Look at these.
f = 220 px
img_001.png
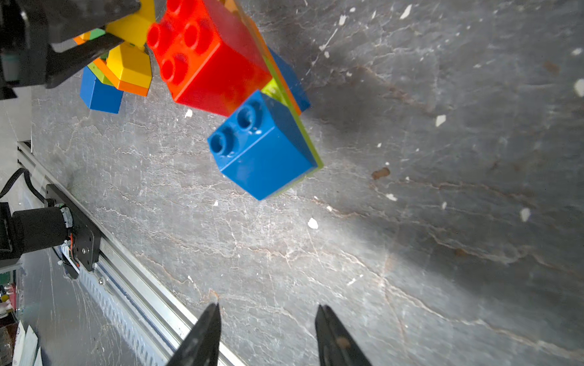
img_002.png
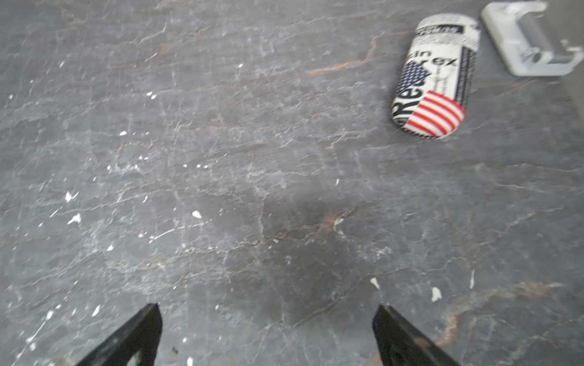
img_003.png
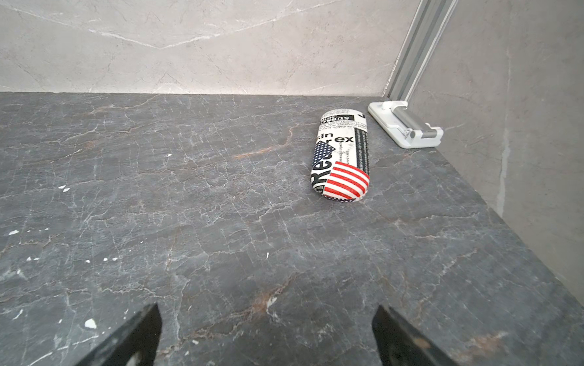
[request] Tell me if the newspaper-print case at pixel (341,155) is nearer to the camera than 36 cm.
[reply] Yes
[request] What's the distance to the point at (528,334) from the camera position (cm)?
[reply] 18.4
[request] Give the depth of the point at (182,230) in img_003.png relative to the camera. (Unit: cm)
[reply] 19.6
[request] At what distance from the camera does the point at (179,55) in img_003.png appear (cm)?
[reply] 36.6
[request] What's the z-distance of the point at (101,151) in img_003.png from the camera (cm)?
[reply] 25.0
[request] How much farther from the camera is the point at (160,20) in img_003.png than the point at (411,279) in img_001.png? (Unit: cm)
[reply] 19.1
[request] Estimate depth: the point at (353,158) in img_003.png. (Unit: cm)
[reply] 24.5
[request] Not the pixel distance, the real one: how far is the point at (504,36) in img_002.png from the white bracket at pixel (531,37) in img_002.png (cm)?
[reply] 2.3
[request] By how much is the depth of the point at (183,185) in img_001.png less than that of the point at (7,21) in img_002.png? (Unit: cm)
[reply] 4.5
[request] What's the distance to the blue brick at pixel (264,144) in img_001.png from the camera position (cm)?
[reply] 8.7
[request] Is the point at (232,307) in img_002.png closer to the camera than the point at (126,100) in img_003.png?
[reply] Yes
